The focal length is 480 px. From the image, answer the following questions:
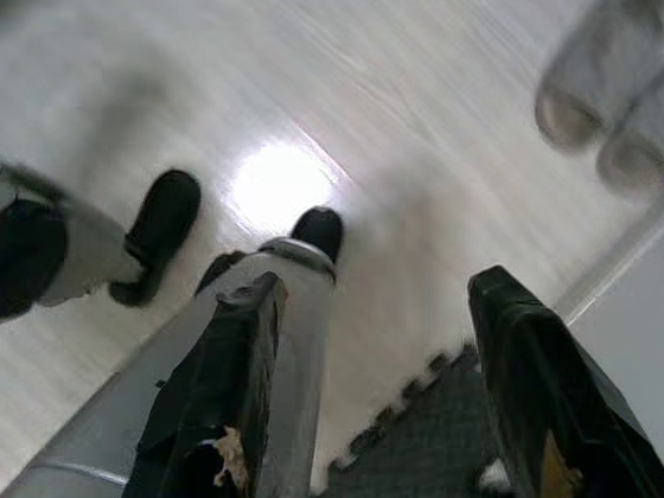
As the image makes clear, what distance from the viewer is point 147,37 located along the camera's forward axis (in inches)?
23.80

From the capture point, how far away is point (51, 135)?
2.036ft

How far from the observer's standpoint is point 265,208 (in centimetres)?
63.4

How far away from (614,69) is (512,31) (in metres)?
0.132

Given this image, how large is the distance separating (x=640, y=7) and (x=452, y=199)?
31.2cm

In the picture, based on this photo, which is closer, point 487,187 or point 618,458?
point 618,458

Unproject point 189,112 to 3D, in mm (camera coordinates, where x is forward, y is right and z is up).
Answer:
(614, -184, 177)

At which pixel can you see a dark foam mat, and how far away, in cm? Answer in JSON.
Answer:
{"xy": [412, 477], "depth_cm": 63.0}

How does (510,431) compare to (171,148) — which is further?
(171,148)

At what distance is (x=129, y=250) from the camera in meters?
0.531

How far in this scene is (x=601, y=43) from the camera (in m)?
0.577

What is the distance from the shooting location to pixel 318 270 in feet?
1.351

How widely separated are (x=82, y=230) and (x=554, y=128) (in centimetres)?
54.4

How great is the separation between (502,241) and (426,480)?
32.4cm

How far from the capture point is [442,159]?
2.009ft

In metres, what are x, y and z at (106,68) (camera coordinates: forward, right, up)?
(0.610, -0.291, 0.233)

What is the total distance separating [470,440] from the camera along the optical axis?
61.5 cm

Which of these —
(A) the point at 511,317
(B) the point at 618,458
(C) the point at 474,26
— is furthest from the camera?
(C) the point at 474,26
